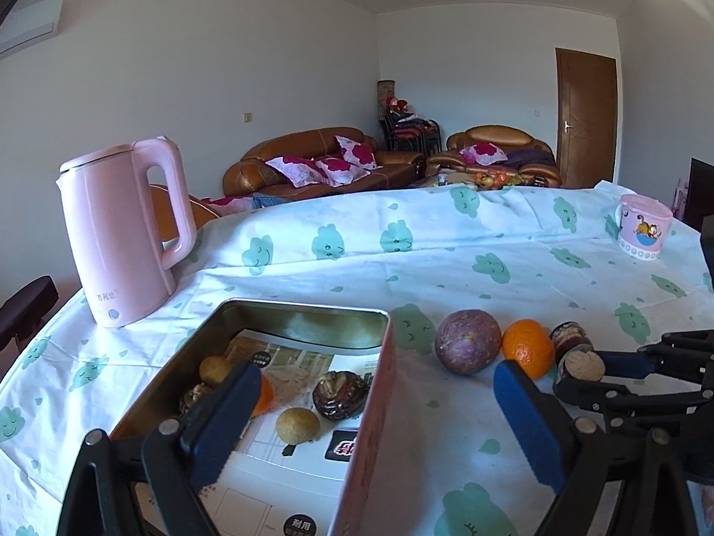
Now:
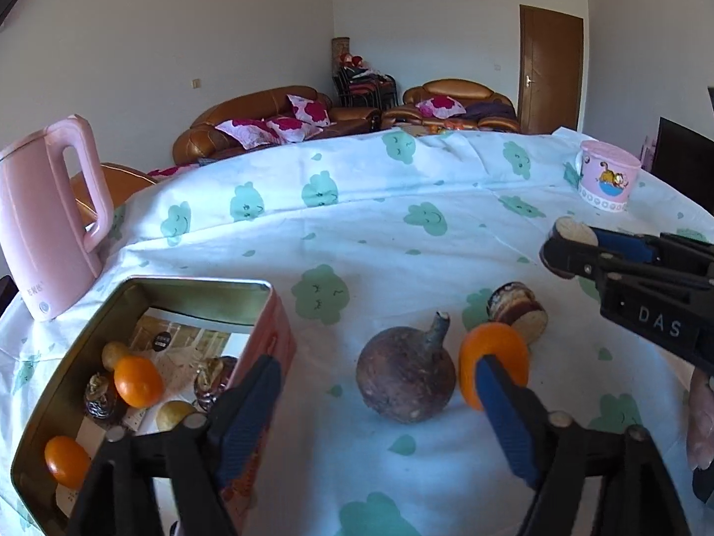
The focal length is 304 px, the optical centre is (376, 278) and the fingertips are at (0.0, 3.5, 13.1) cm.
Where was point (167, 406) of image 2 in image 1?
[292, 411]
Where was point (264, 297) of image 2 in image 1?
[381, 323]
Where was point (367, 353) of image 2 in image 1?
[456, 376]
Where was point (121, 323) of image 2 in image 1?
[218, 339]
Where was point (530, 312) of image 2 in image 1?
[580, 345]
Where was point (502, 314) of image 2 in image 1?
[559, 346]
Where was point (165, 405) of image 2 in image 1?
[289, 411]
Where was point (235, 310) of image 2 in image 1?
[338, 336]
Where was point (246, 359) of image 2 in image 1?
[380, 371]
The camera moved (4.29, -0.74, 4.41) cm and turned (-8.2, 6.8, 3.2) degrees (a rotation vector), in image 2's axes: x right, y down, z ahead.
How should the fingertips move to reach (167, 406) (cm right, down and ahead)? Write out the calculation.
In image 1: (292, 411)
Lens distortion: too large to triangulate
Depth ≈ 12.6 cm
Right of the camera ≈ -11.4 cm
Down from the camera ≈ 7.0 cm
From the fingertips = (right, down, depth) - fingertips = (-11.4, 7.0, 12.6) - (0.0, 3.5, 13.1) = (-11.4, 3.5, -0.5) cm
Is that point where the fingertips would close? no
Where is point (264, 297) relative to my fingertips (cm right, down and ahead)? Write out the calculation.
In image 1: (381, 323)
Lens distortion: small
Corrected for the turn = (381, 323) rotated by (8.2, -6.8, -3.2) degrees = (346, 280)
Parallax in x = 346 - 264 = 82 px
Pixels from centre = 346 - 376 = -30 px
Depth = (focal length × move right - pixels from centre × move ahead) / parallax = (304 × 4.29 - (-30) × 4.41) / 82 = (1304.16 - (-132.3)) / 82 = 1436.46 / 82 = 17.5 cm
Right of the camera ≈ -6.7 cm
Down from the camera ≈ 1.1 cm
From the fingertips = (right, down, depth) - fingertips = (-6.7, 1.1, 17.5) - (0.0, 3.5, 13.1) = (-6.7, -2.4, 4.4) cm
Is that point where the fingertips would close? no
